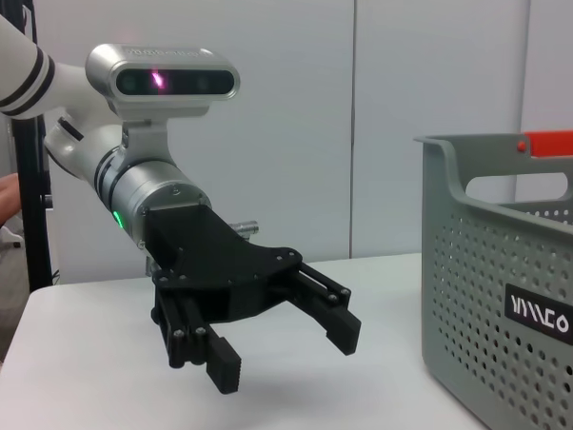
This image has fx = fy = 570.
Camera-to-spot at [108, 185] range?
451 millimetres

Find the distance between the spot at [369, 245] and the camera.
831 millimetres

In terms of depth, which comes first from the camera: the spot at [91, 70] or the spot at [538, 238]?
the spot at [538, 238]

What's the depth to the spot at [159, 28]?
708 millimetres

